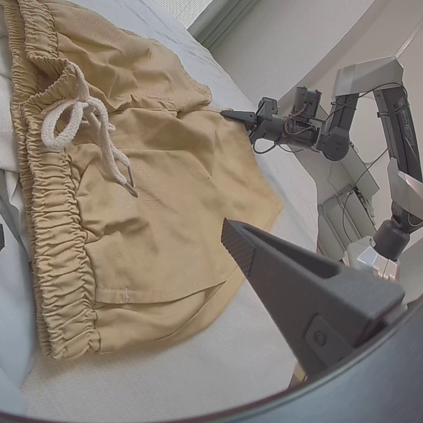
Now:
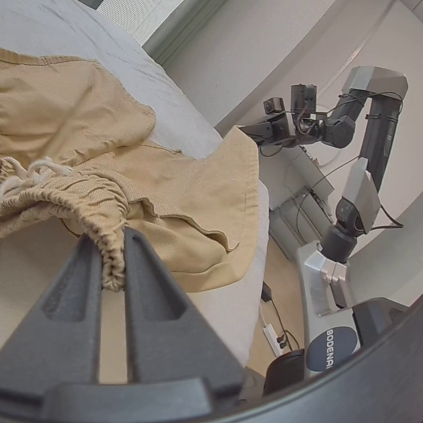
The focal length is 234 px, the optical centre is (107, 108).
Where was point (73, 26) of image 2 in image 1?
[122, 4]
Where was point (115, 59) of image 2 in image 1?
[165, 38]
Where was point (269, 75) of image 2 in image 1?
[318, 64]
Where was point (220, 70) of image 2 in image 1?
[268, 57]
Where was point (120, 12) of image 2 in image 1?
out of view
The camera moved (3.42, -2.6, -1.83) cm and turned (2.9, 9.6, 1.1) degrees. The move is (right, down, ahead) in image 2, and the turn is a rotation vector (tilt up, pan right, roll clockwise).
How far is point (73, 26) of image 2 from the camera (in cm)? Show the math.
Match in image 1: (122, 4)
Lens distortion: too large to triangulate
Depth ≈ 76.0 cm
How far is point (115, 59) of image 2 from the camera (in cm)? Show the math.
Match in image 1: (165, 38)
Lens distortion: small
Corrected for the turn = (165, 38) rotated by (-2.9, -9.6, -1.1) degrees = (123, 52)
Parallax in x = 123 - 115 = 8 px, too small to triangulate
Depth ≈ 80.4 cm
